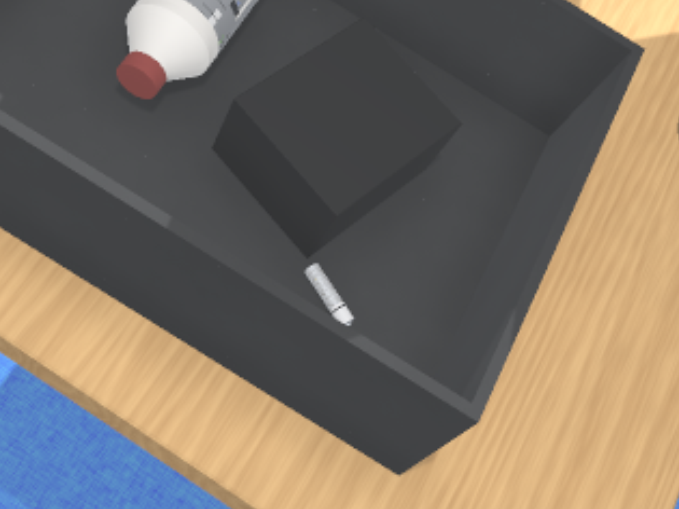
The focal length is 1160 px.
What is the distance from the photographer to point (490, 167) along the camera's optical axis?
0.84 meters

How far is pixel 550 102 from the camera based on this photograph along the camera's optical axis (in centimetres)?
84.1

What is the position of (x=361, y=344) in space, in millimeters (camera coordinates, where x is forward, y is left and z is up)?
(620, -11, -47)

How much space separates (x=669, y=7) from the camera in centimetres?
96.9

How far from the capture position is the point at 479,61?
840 millimetres

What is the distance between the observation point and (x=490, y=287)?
2.475 feet

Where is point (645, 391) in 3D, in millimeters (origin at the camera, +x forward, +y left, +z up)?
(808, -209, -93)

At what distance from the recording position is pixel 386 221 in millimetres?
795

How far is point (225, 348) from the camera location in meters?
0.70

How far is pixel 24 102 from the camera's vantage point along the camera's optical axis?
0.74 meters

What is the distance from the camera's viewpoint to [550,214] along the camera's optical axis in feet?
2.33
